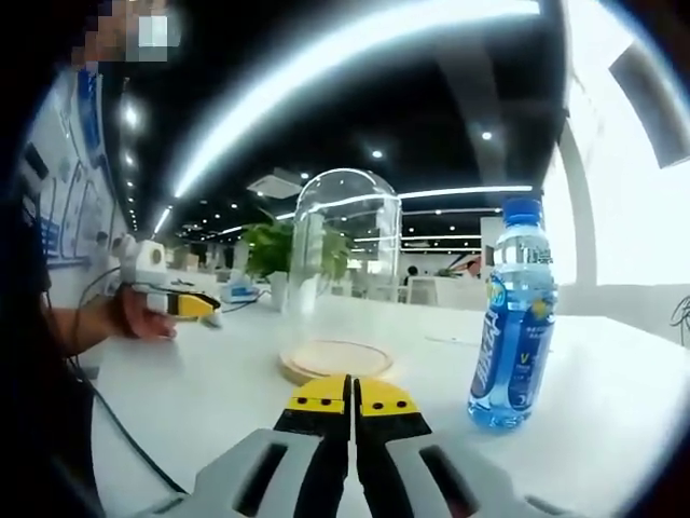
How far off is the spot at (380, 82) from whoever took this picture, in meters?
About 1.82 m from the camera.
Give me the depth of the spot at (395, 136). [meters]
The depth is 2.69 m.
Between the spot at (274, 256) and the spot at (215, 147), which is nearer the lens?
The spot at (274, 256).
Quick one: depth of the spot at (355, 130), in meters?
Looks like 2.63 m.
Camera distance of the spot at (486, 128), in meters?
The depth is 2.18 m.
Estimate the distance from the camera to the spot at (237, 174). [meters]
3.58 m from the camera.
